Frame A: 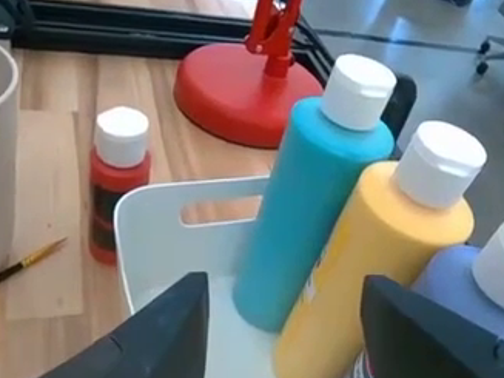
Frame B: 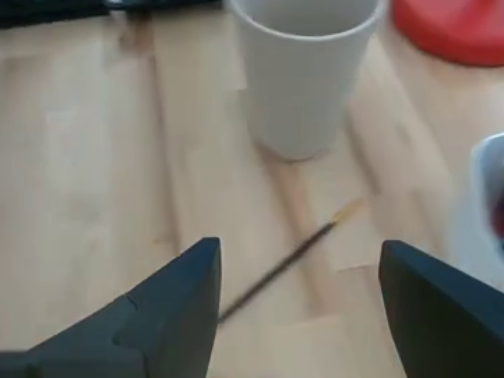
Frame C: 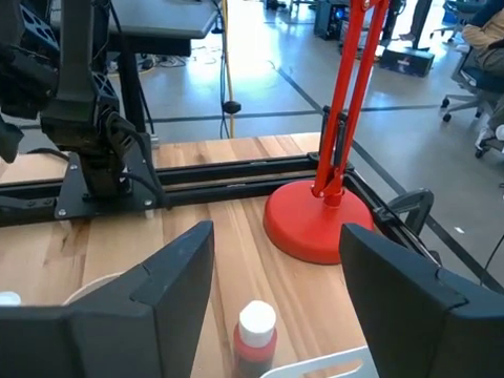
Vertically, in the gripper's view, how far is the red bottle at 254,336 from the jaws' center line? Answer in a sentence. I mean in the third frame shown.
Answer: Seen from the wrist camera, the red bottle at 254,336 sits off the gripper axis vertically, at 12.6 centimeters down.
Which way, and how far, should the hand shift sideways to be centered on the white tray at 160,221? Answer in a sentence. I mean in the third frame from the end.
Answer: Taken left-right from the claw, the white tray at 160,221 is located 5.8 centimeters to the left.
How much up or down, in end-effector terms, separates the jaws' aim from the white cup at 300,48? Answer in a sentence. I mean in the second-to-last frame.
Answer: In the wrist camera image, the vertical offset of the white cup at 300,48 from the gripper's pointing line is 4.6 centimeters up.
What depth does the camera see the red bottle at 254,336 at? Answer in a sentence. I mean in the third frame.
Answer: The camera is separated from the red bottle at 254,336 by 24.1 centimeters.
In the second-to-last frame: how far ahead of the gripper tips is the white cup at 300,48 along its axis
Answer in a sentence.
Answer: Counting only the direction the gripper points, the white cup at 300,48 is ahead of the jaw tips by 15.8 centimeters.
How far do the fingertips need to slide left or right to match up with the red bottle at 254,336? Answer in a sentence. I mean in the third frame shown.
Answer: The TCP must translate sideways to align with the red bottle at 254,336, by 0.8 centimeters to the left.
